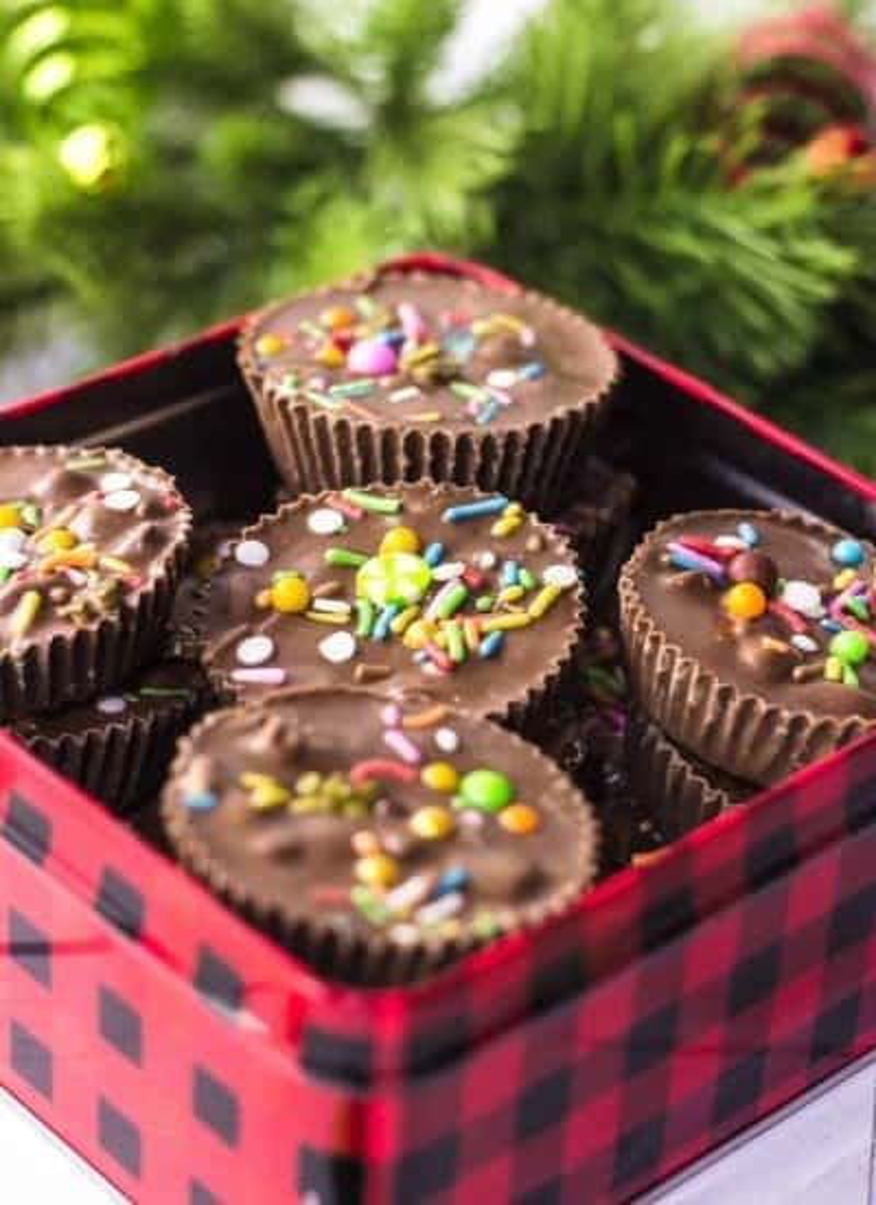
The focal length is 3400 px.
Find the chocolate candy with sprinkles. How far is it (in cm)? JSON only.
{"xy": [377, 827], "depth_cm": 50.7}
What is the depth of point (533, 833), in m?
0.511
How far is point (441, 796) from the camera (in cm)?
51.5
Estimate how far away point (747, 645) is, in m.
0.563
